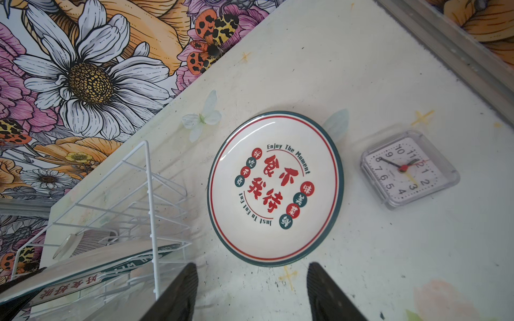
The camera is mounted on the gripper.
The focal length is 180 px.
Prompt: Which direction, right or left, gets the white plate seen at column 270, row 226 over to the small clock?
Response: right

Prompt: Using the small clock as the origin, is the white plate seen at column 270, row 226 up or down along the image's vertical axis?
Response: down

